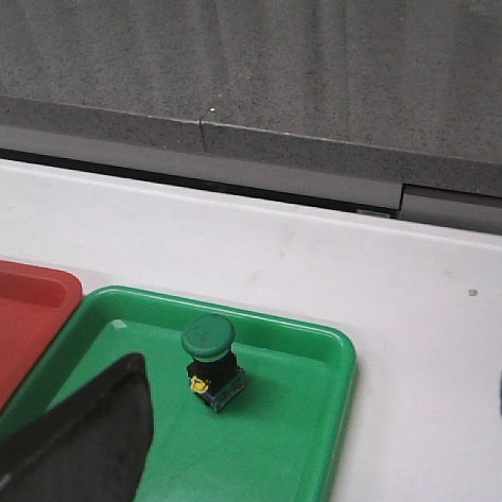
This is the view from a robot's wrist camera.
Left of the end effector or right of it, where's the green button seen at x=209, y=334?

I'm going with left.

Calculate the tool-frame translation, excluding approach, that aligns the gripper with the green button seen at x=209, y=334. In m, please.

It's 0.085 m to the left and 0.126 m down in the gripper's frame.

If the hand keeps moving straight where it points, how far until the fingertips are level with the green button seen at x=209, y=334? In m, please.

About 0.235 m, forward only.

